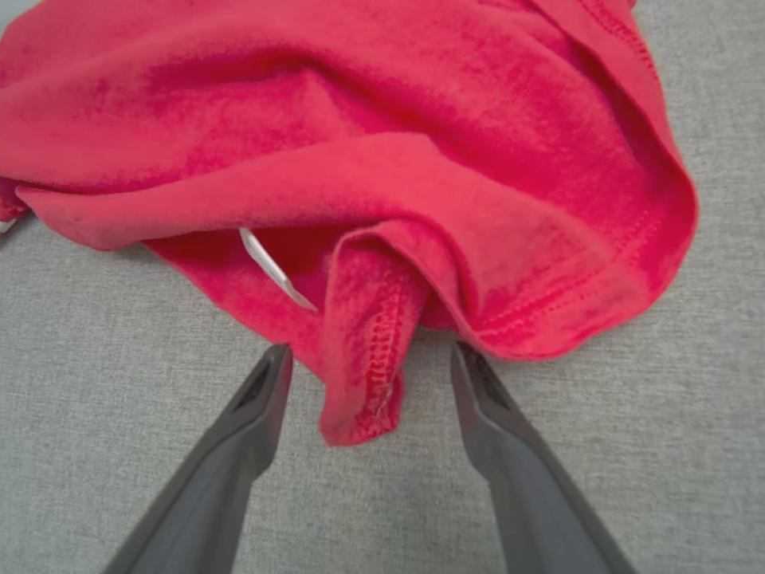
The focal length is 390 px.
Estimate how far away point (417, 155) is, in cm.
9.4
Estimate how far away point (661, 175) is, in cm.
11.6
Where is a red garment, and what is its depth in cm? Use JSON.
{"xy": [414, 156], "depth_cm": 9.4}
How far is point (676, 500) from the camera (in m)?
0.100
